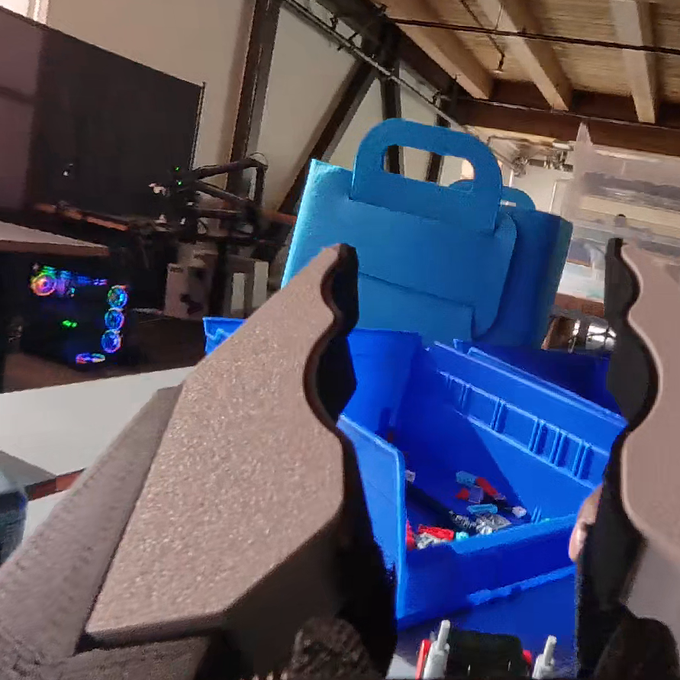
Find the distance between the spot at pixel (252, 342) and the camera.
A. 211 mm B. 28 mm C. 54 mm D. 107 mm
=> D
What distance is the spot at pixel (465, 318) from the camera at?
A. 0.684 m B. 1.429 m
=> A
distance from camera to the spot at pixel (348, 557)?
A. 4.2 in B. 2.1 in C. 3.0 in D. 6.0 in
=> C
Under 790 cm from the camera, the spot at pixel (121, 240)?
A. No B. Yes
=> B
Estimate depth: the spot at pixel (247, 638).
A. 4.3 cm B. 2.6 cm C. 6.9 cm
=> C
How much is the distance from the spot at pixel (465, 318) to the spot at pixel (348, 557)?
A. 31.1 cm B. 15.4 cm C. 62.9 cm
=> C
